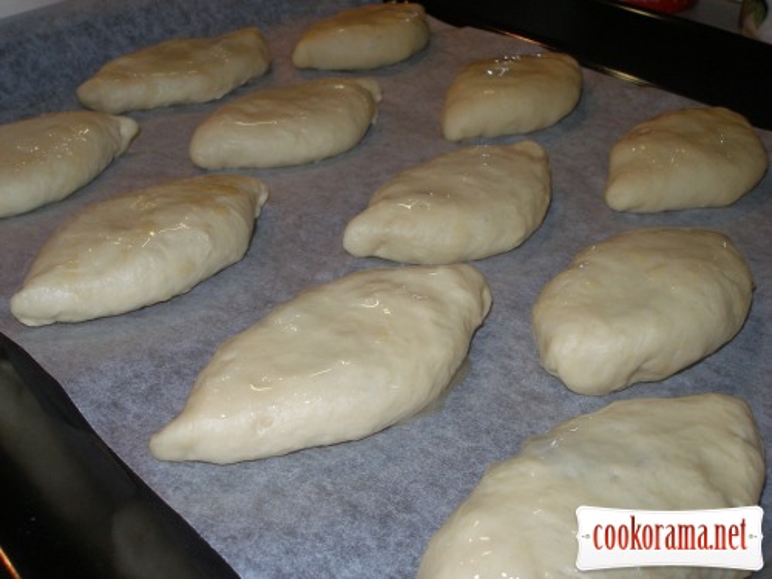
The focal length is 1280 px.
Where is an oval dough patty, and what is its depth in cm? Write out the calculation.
Location: (332, 365)
Endpoints: (150, 448), (487, 291)
Apparent size = sqrt((487 - 150)**2 + (448 - 291)**2) = 372 px
Actual size ~ 12.5 cm
Distance = focal length * actual size / apparent size = 1280 * 12.5 / 372 = 43.0 cm
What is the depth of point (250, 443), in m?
0.417
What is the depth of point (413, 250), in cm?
49.9
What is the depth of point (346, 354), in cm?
43.2
